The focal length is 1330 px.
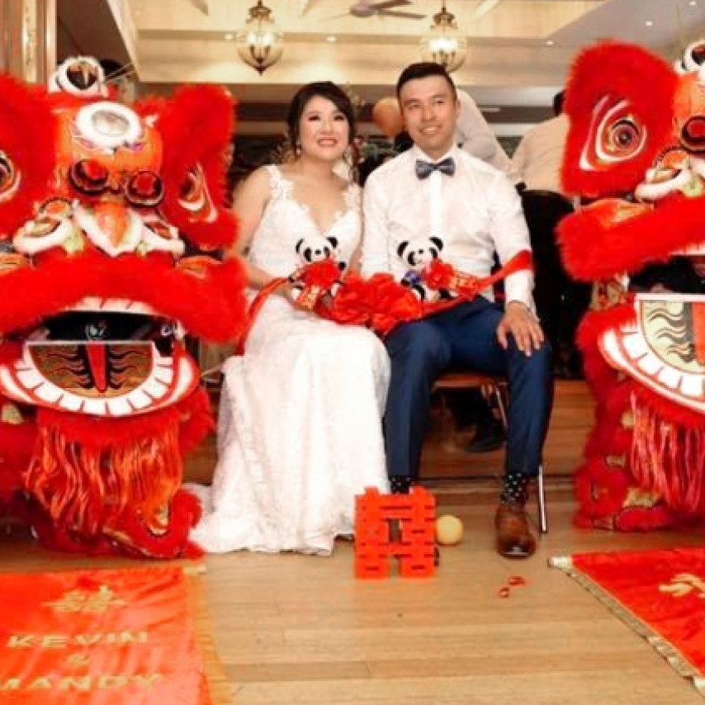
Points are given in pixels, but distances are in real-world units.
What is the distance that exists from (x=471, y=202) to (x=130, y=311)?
45.5 inches

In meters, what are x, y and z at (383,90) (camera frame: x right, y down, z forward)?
(0.33, -2.83, 14.34)

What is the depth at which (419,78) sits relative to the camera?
364 centimetres

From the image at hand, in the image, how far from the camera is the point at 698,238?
296cm

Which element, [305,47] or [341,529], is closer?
[341,529]

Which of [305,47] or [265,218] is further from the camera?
[305,47]

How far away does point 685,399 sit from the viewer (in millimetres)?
3028

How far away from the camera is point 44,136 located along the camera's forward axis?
294 centimetres

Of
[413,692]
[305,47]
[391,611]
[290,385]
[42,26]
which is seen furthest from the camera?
[305,47]

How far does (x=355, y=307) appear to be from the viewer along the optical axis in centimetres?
353

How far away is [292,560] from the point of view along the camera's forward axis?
3.26 m

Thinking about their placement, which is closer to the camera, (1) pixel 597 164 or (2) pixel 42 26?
(1) pixel 597 164

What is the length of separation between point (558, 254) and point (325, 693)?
3506mm

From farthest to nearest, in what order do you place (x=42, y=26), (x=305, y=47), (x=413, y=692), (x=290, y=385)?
(x=305, y=47) > (x=42, y=26) > (x=290, y=385) > (x=413, y=692)

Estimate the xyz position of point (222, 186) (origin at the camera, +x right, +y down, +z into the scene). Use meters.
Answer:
(-0.32, -0.41, 3.31)

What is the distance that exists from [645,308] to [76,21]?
25.3 ft

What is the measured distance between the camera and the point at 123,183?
9.79ft

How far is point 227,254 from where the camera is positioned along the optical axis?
10.9 feet

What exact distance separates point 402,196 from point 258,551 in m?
1.07

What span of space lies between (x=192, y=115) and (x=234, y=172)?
6.90m

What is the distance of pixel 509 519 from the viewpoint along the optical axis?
3288mm

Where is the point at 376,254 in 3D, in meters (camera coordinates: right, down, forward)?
(0.07, -0.27, 3.68)

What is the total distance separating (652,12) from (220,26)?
190 inches
